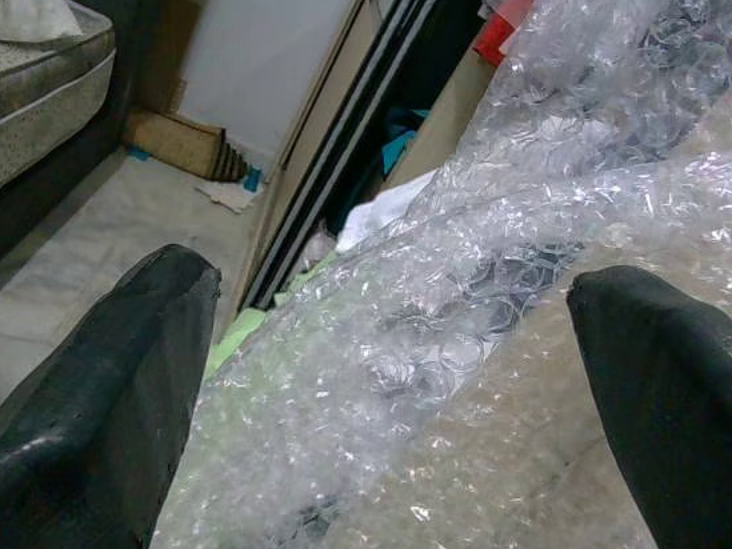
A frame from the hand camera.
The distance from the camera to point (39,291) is 102.6 centimeters.
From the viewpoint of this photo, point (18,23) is 87.9 centimeters away.
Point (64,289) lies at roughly 105.9 centimeters from the camera.
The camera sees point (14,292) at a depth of 99.8 centimeters.
